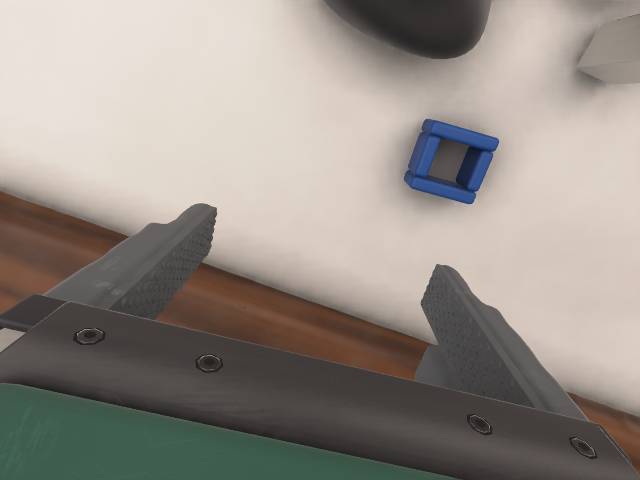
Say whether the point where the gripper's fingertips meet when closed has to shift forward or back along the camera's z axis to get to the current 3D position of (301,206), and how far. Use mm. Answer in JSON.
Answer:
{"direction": "forward", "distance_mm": 126}

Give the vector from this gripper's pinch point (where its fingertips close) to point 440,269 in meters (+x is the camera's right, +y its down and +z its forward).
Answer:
(0.056, 0.005, -0.007)

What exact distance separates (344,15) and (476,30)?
81mm

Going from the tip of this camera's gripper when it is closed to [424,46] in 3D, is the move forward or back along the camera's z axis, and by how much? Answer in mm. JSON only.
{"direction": "forward", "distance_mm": 41}

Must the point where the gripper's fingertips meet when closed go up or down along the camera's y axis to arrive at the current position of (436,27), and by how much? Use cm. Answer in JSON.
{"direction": "up", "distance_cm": 13.2}

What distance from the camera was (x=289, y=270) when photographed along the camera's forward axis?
333 mm

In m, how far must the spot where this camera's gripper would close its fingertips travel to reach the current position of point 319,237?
0.136

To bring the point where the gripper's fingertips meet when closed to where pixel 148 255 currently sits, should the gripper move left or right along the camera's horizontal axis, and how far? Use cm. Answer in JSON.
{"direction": "left", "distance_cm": 5.5}

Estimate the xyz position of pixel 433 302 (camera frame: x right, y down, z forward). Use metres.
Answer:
(0.053, 0.029, 0.175)

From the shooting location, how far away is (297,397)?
64 mm

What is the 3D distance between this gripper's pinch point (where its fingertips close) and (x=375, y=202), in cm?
13.7

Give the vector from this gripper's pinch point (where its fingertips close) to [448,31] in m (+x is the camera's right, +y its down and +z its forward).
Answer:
(0.074, -0.130, 0.033)

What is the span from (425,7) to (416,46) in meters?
0.020

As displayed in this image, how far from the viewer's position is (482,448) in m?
0.064

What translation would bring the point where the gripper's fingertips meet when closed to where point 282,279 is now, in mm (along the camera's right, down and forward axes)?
(-35, 27, 151)

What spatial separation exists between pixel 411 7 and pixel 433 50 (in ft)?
0.090

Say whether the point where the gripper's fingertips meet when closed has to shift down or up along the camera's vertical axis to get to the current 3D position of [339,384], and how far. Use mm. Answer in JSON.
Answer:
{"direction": "down", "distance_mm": 18}

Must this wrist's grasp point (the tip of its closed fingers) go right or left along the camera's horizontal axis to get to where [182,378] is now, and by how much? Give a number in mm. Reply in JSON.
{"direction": "left", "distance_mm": 24}

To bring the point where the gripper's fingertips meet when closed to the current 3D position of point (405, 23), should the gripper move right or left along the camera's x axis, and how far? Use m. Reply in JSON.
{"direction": "right", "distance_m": 0.049}

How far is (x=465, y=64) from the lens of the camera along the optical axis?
0.271 m
